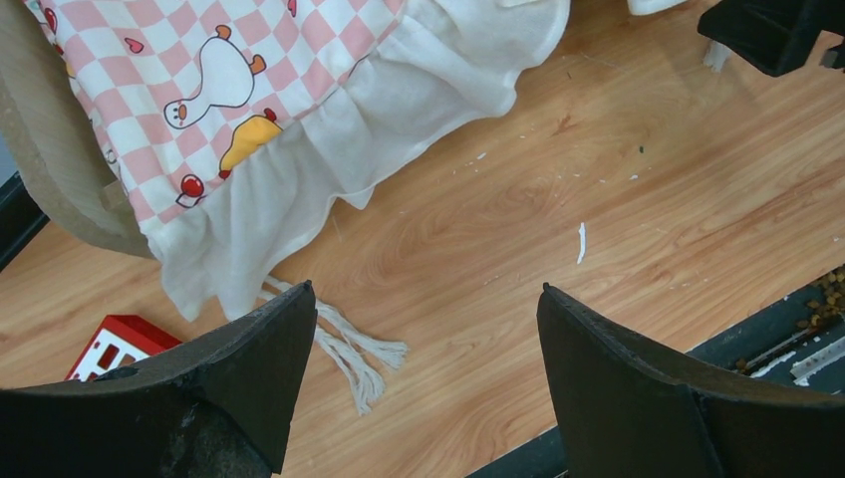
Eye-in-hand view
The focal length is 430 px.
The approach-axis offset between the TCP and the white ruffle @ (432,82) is 15 centimetres.
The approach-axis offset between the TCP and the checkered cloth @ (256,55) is 15 centimetres.
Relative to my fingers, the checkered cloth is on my left.
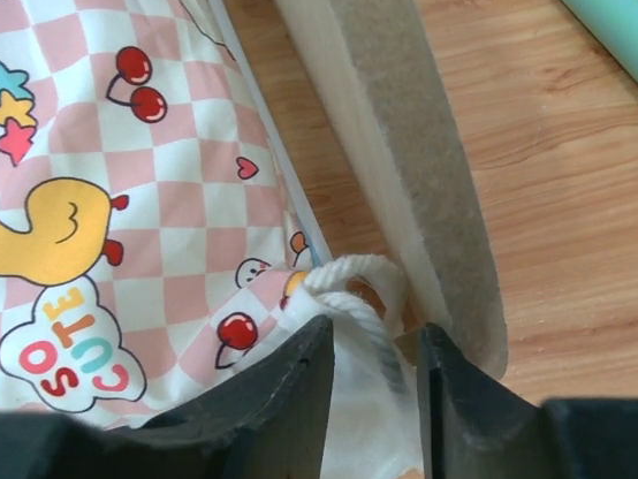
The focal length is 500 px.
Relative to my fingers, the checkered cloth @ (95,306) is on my left.
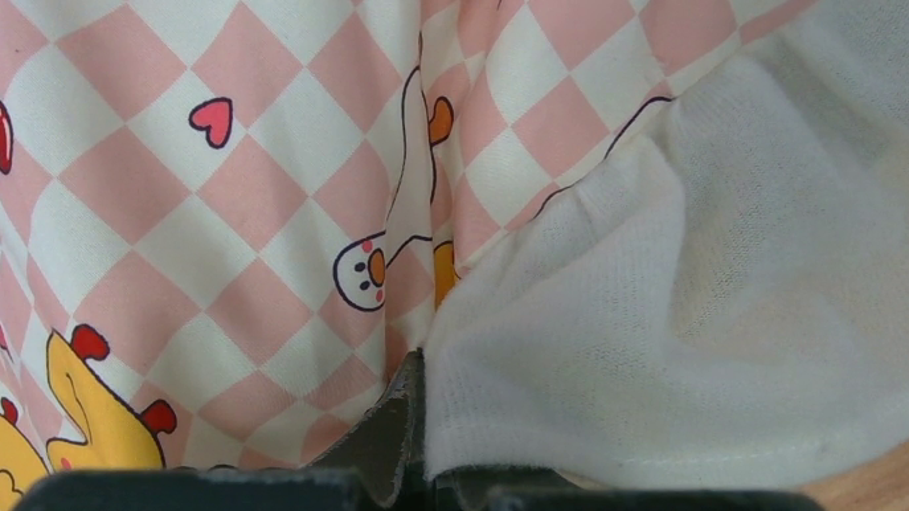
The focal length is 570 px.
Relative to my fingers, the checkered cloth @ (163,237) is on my left.
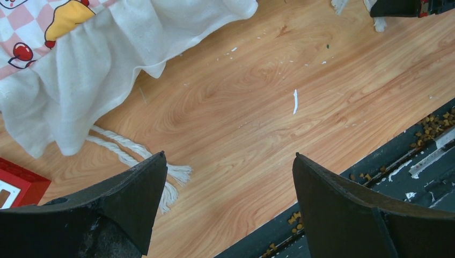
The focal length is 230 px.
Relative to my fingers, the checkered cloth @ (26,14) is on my left.
